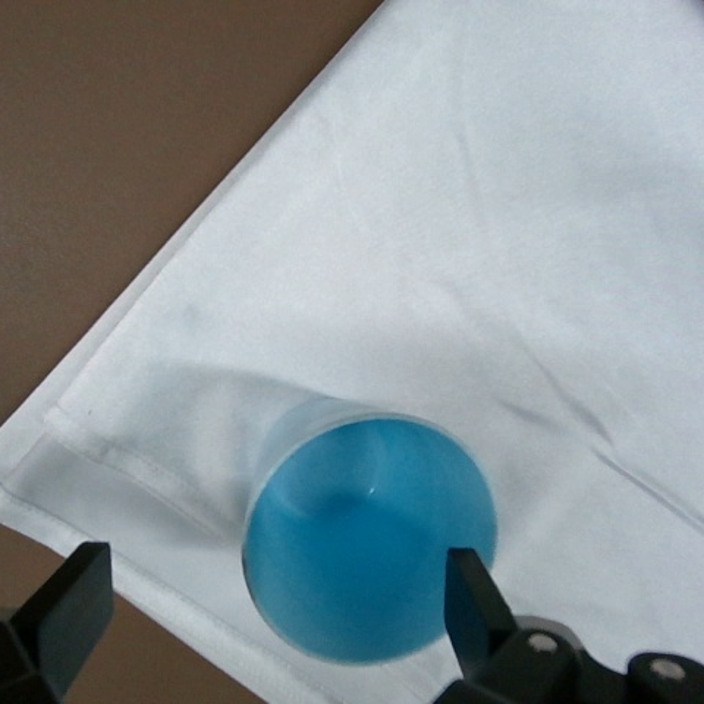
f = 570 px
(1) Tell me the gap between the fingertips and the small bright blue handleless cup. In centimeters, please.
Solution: ~8.9 cm.
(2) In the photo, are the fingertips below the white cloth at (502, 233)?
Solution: Yes.
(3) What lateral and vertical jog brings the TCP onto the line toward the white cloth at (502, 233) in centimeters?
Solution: Right: 9.2 cm, then up: 10.9 cm.
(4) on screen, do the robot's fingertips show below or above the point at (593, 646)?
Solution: Above.
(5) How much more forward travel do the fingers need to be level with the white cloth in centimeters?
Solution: ~9.4 cm.
